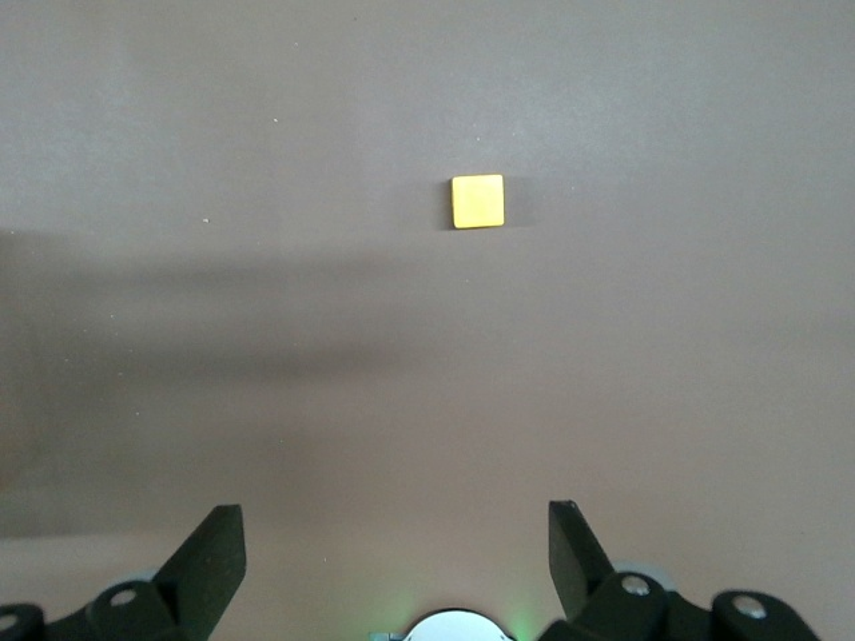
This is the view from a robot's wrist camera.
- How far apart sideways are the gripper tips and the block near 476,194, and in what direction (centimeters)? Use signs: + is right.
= 6
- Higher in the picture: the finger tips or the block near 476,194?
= the block near 476,194
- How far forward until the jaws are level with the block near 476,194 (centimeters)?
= 37
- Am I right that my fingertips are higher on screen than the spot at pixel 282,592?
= yes
